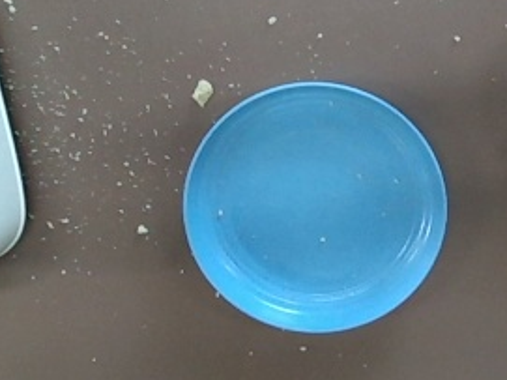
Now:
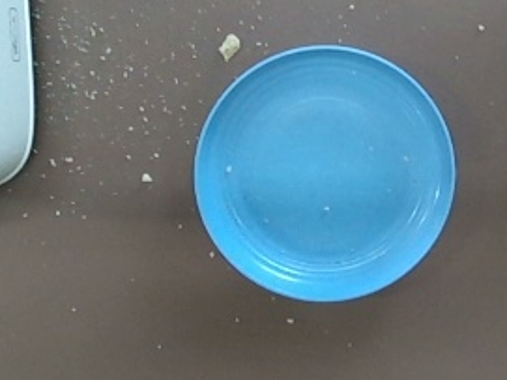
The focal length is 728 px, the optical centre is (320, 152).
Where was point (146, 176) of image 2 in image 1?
[142, 228]
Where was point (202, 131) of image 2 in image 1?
[187, 181]
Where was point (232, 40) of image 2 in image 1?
[204, 85]
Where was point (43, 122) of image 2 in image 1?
[34, 188]
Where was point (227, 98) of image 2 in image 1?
[205, 146]
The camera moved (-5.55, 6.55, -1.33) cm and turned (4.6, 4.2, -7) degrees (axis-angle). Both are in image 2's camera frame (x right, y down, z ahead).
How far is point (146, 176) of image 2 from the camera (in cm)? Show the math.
In image 1: (142, 228)
Lens distortion: small
With the camera's turn undone = (142, 228) rotated by (-4.6, -4.2, 7) degrees = (70, 263)
Parallax in y = 263 − 176 = 87 px
Pixels from centre = 263 − 152 = 111 px
Depth = (focal length × move down − pixels from centre × move ahead) / parallax = (728 × 6.55 − 111 × (-1.33)) / 87 = (4768.4 − (-147.63)) / 87 = 4916.03 / 87 = 56.5 cm
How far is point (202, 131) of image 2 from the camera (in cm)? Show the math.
In image 1: (187, 181)
Lens distortion: small
With the camera's turn undone = (187, 181) rotated by (-4.6, -4.2, 7) degrees = (124, 221)
Parallax in y = 221 − 131 = 90 px
Pixels from centre = 221 − 152 = 69 px
Depth = (focal length × move down − pixels from centre × move ahead) / parallax = (728 × 6.55 − 69 × (-1.33)) / 90 = (4768.4 − (-91.77)) / 90 = 4860.17 / 90 = 54.0 cm
